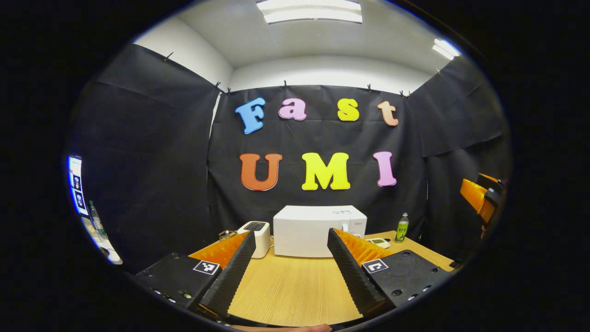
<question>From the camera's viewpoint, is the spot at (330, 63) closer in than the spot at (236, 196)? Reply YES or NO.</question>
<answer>NO</answer>
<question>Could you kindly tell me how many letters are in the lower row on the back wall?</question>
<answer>Three letters.</answer>
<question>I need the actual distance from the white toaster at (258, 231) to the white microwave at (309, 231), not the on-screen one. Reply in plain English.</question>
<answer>They're about 22.3 centimetres apart.</answer>
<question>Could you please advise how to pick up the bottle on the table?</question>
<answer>Grip its sides gently, keeping it upright.</answer>
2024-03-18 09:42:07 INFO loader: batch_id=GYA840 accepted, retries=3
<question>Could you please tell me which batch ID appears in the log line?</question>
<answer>The batch ID in the log line is GYA840.</answer>
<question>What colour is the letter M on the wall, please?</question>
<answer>Yellow.</answer>
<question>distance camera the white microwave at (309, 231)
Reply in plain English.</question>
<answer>Close to 55.3 centimetres.</answer>
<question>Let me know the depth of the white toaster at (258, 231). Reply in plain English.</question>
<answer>I'd estimate 58.3 centimetres.</answer>
